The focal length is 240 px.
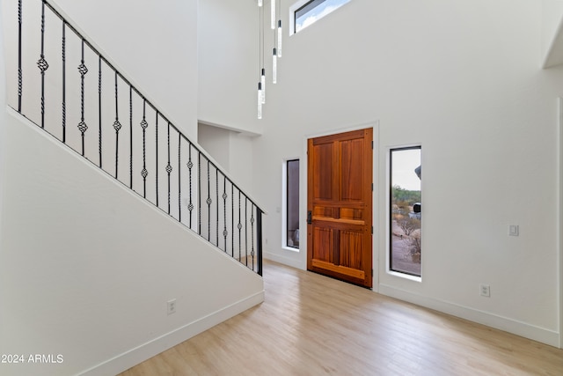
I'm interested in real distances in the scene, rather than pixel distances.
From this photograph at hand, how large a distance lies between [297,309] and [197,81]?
12.8 ft

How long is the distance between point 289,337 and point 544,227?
282 centimetres

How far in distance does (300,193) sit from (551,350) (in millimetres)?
3508

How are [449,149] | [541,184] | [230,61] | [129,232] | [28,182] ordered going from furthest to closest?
[230,61] → [449,149] → [541,184] → [129,232] → [28,182]

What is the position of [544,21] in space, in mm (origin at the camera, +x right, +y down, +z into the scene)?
(2585, -1631, 2320)

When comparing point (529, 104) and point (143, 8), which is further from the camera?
point (143, 8)

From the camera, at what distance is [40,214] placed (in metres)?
1.59

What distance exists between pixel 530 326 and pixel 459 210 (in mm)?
1298

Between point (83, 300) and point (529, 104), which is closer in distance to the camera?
point (83, 300)

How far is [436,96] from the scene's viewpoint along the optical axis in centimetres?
305

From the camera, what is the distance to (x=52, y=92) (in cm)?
277

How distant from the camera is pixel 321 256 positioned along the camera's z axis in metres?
4.27

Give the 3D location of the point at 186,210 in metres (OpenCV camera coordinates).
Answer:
(-1.54, 0.37, 3.86)

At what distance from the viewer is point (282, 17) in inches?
194

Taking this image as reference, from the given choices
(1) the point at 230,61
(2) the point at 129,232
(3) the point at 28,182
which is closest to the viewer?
(3) the point at 28,182

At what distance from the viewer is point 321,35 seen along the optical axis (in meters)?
4.27

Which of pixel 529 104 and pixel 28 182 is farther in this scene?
pixel 529 104

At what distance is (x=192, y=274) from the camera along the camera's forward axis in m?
2.43

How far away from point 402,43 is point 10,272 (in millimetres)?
4665

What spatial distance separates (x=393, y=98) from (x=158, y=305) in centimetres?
386

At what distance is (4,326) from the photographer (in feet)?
4.81

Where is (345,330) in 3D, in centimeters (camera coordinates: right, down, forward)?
(69, 154, 255)

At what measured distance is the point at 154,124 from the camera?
138 inches
